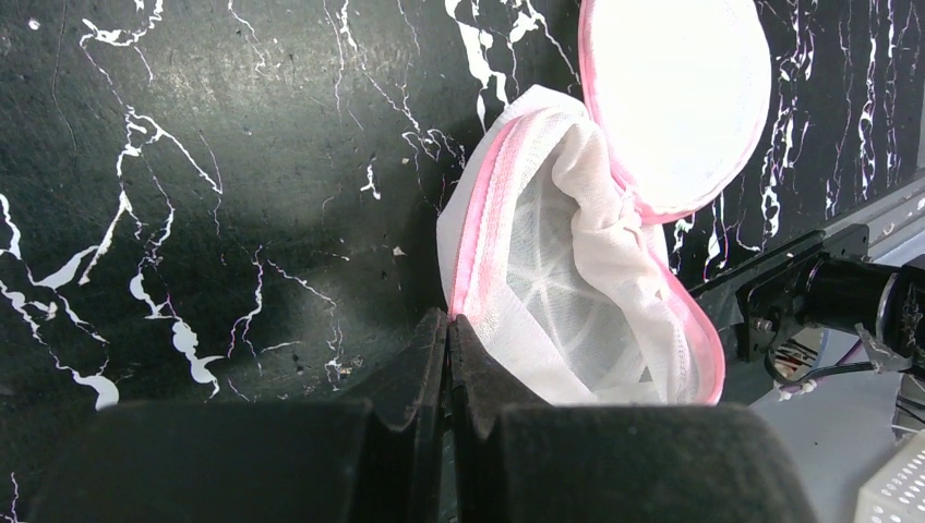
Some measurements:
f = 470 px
(1) Looking at the image, is the laundry bag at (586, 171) situated on the gripper's left or right?
Solution: Right.
(2) Report the distance the laundry bag lies ahead of the fingertips along the gripper's heading. Measure in metres. Round it.
Solution: 0.09 m.
